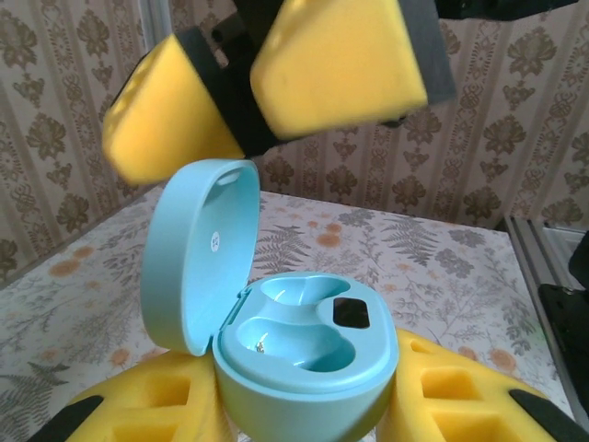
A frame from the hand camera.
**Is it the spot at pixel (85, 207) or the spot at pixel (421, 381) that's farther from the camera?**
The spot at pixel (85, 207).

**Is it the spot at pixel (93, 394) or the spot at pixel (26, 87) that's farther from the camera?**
The spot at pixel (26, 87).

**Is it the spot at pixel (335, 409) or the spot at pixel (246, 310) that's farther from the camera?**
The spot at pixel (246, 310).

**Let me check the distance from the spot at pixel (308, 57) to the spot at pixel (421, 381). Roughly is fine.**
3 in.

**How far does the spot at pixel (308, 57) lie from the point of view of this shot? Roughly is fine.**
3 in.

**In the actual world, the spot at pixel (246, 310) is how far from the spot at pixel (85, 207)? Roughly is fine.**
27 in.

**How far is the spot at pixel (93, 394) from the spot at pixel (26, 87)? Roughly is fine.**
24 in.

